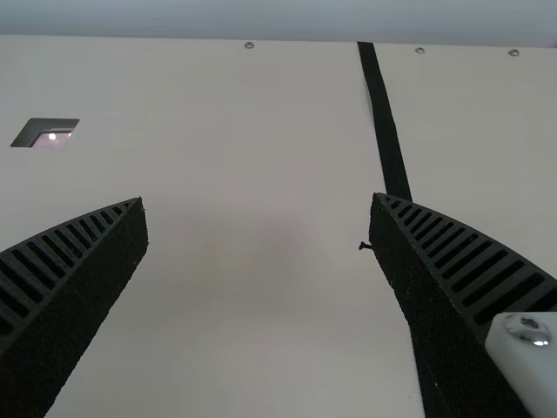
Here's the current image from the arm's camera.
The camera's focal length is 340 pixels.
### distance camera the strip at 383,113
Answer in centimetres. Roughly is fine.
42 centimetres.

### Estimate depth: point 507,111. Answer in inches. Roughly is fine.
17 inches.

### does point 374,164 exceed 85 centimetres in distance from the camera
No.

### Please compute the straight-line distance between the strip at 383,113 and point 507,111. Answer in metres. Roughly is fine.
0.16 metres.

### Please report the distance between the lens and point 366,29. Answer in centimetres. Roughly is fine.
54 centimetres.

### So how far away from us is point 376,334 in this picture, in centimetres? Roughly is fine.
26 centimetres.

